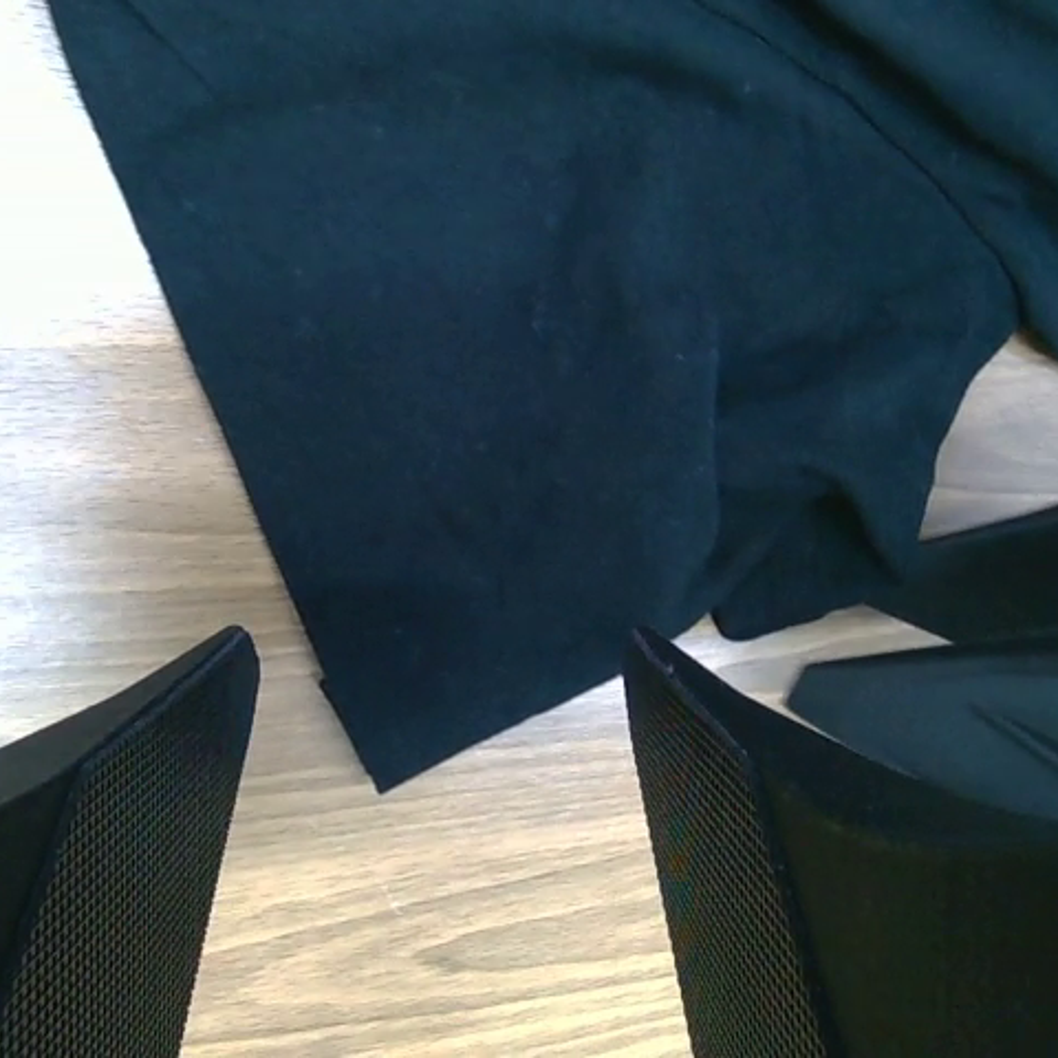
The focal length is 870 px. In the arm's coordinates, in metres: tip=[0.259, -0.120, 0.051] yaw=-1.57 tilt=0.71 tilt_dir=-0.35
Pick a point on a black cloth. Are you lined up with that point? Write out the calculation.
Black cloth: at (589, 314)
Going straight down, the gripper lands at: (389, 572)
Error right in the picture ≈ 0.045 m
Error up in the picture ≈ 0.055 m
Picture right, in the arm's axes = (cos(yaw), sin(yaw)) = (cos(-1.57), sin(-1.57)) = (0.001, -1.000)
Picture up, in the arm's axes = (-sin(yaw), cos(yaw)) = (1.000, 0.001)
Move = error right × picture right + error up × picture up = 0.045 × (0.001, -1.000) + 0.055 × (1.000, 0.001) = (0.055, -0.045) m
Target = tip + move = (0.259, -0.120) + (0.055, -0.045) = (0.314, -0.165) m
Distance to move = √(0.055² + (-0.045)²) = 0.071 m
Lined up (within 0.02 m)? 0.071 ≥ 0.02, so no
